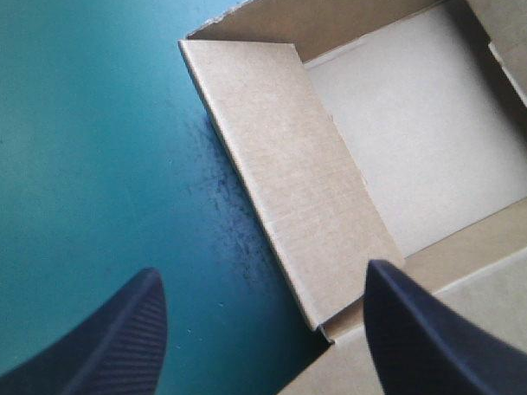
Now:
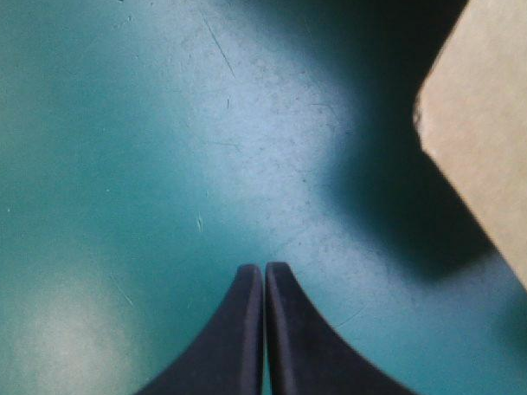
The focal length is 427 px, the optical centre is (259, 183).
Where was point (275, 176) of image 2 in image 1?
out of view
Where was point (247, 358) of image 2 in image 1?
on the gripper
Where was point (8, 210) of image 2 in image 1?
out of view
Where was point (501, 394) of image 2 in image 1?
out of view
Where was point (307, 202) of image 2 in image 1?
out of view
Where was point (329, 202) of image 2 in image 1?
out of view
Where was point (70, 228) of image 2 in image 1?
out of view
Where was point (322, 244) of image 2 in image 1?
out of view
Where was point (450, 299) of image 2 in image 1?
out of view
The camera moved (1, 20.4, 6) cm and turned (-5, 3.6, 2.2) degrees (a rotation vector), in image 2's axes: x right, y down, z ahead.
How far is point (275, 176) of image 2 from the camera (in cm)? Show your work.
Match in image 1: out of view, so can't triangulate
Depth: about 23.6 cm
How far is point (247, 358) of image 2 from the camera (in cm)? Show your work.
Match in image 1: it moves with the camera, so can't triangulate
Depth: about 7.3 cm
